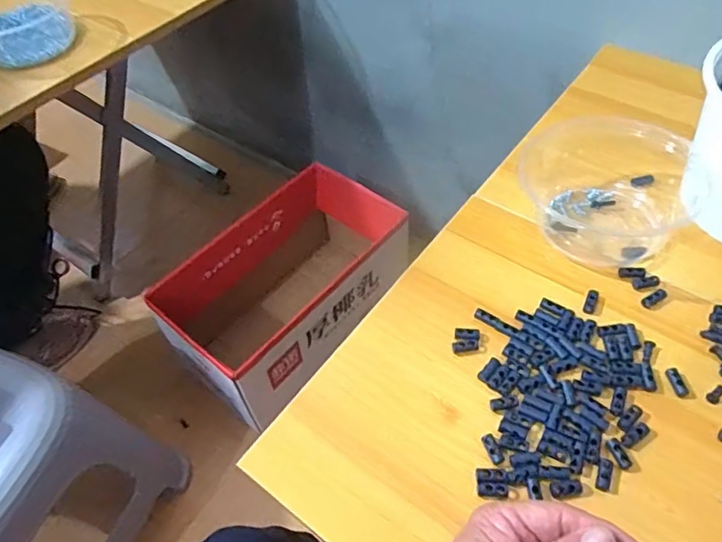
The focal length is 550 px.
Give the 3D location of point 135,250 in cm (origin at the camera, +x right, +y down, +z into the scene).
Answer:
(-44.8, -4.1, 109.3)

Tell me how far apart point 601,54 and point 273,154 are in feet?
3.048

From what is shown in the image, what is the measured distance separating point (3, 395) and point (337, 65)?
66.5 cm

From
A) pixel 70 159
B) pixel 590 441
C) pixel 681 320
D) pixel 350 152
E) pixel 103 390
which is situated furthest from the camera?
pixel 70 159

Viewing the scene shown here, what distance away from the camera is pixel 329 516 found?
13.66 inches

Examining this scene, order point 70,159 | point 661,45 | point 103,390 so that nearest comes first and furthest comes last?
point 661,45, point 103,390, point 70,159

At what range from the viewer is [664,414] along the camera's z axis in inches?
13.68

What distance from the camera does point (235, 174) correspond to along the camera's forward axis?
4.803 feet

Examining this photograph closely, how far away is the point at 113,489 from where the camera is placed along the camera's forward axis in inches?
25.96

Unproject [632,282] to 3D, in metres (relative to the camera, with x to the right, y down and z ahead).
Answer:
(0.203, 0.009, 0.408)

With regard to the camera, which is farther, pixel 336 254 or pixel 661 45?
pixel 336 254

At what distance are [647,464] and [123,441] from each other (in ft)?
1.832

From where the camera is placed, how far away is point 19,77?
0.672 metres

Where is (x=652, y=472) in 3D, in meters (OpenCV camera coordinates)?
(0.175, 0.121, 0.329)

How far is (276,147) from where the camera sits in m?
1.355

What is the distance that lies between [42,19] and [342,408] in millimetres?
608

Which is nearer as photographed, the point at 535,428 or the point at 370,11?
the point at 535,428

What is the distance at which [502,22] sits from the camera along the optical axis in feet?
2.243

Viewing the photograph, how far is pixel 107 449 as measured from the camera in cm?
62.5

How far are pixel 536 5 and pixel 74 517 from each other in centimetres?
79.5

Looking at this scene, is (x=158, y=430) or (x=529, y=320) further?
(x=158, y=430)

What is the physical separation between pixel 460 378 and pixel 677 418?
137 mm

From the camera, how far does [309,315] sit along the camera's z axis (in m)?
0.781
